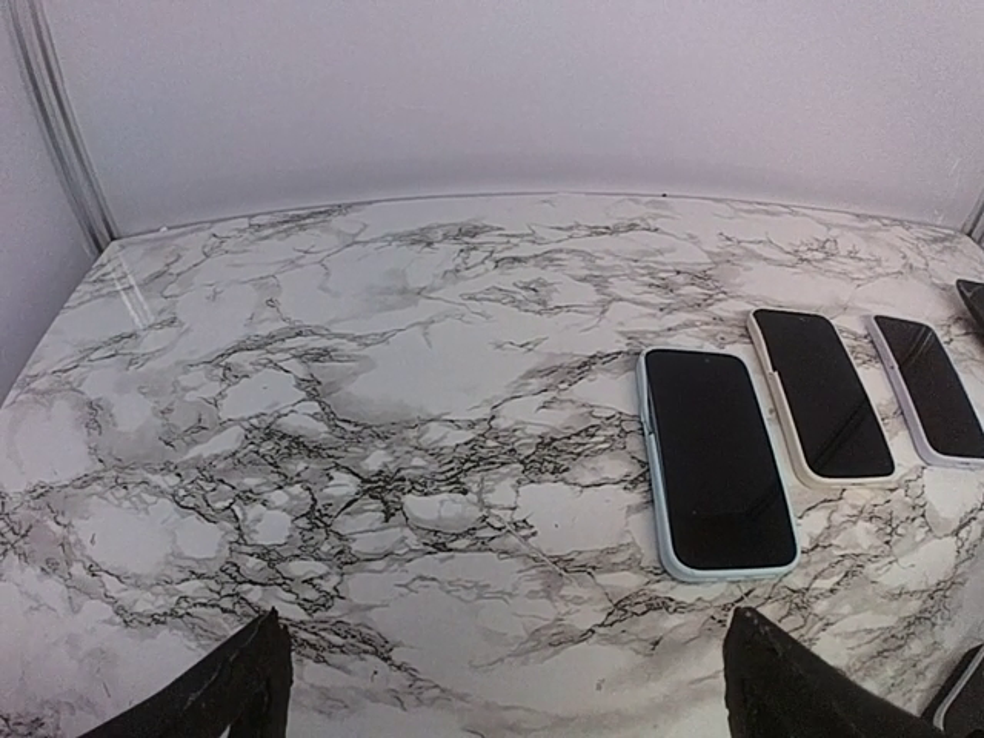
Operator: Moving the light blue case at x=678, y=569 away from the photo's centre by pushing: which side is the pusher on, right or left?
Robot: left
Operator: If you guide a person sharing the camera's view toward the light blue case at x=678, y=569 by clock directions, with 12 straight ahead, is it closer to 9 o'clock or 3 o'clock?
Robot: 3 o'clock
